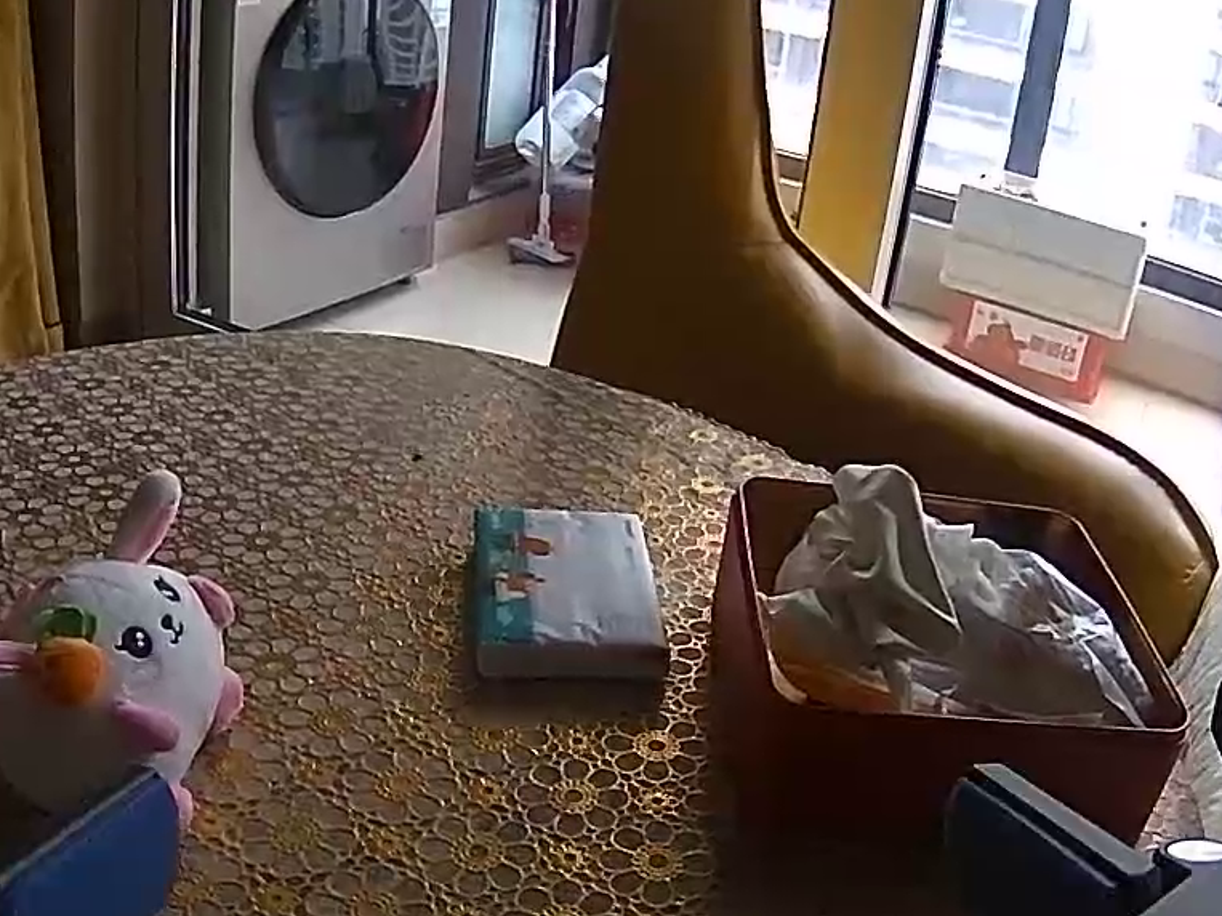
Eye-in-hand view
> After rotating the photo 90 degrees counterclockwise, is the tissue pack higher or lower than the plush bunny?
Higher
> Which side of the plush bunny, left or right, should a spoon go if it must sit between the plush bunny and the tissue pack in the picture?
Right
